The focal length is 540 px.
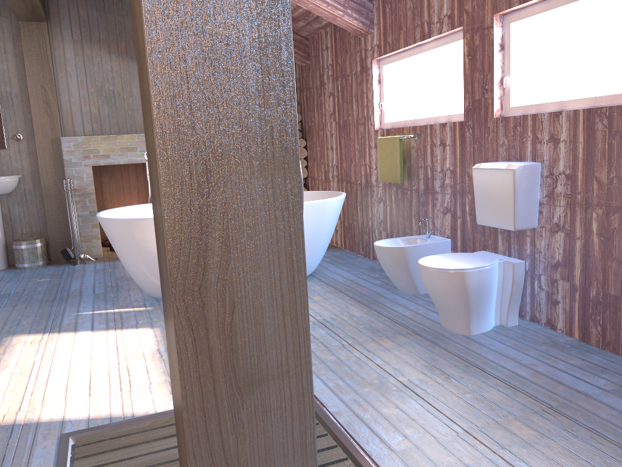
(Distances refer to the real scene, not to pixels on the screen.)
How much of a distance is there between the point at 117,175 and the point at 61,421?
5334 mm

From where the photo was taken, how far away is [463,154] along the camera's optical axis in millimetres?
3516

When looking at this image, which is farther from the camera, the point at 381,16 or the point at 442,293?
the point at 381,16

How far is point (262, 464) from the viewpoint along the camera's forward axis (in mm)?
1056

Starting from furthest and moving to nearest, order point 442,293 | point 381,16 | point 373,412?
point 381,16 → point 442,293 → point 373,412

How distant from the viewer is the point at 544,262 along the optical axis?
9.65ft

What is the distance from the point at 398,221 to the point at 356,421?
2.53 meters

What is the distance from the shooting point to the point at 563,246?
110 inches

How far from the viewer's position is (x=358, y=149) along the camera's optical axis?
498 cm

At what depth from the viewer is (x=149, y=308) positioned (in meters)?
3.80

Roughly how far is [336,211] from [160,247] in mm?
3259

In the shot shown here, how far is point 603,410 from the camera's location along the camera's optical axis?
2072 mm

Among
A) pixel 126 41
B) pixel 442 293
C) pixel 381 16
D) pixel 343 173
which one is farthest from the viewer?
pixel 126 41

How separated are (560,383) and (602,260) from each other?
67 centimetres

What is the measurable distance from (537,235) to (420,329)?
83cm

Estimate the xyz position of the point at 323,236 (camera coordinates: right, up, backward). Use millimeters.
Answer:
(98, -21, -4233)

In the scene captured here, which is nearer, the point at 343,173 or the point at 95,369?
the point at 95,369

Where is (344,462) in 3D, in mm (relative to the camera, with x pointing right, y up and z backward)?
(114, -770, -1814)

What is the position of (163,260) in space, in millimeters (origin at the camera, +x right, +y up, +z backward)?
(-280, -51, -1023)

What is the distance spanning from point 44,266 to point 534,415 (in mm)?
5022

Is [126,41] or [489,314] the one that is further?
[126,41]

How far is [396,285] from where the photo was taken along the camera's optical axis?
3.77 meters

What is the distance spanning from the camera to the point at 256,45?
946 mm
